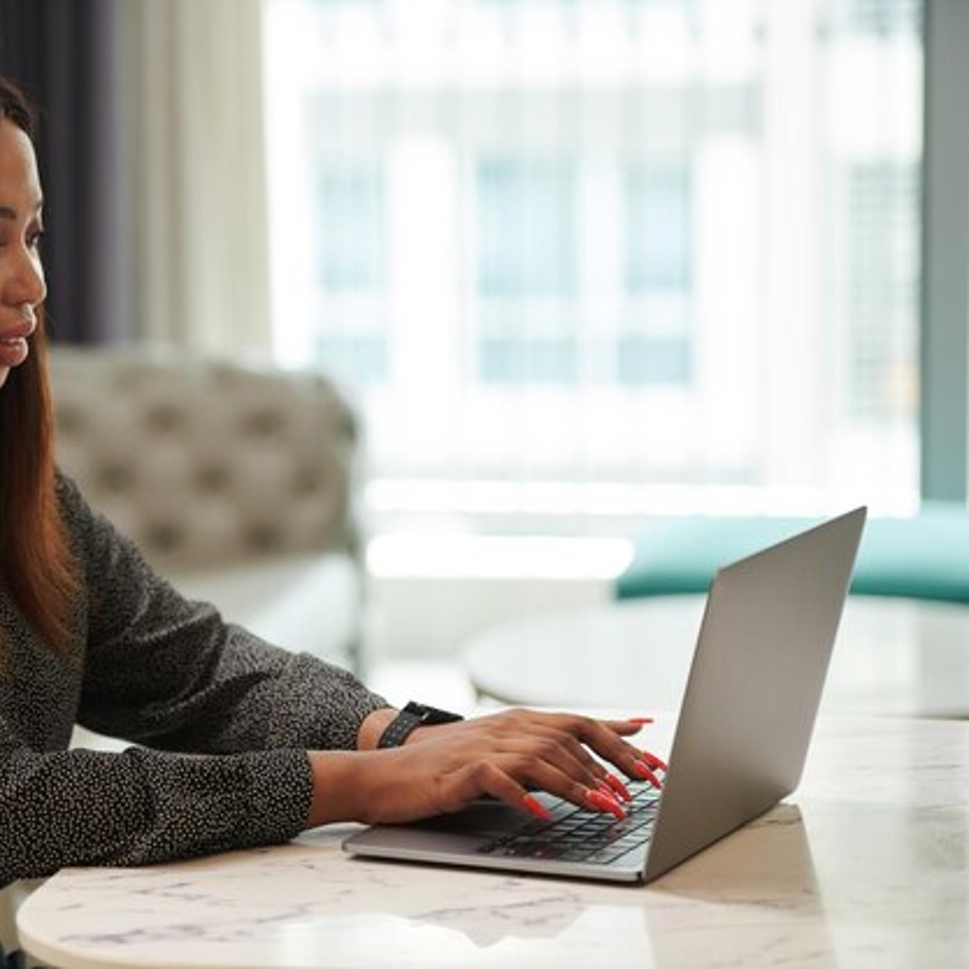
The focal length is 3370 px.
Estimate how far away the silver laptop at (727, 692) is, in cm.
209.8
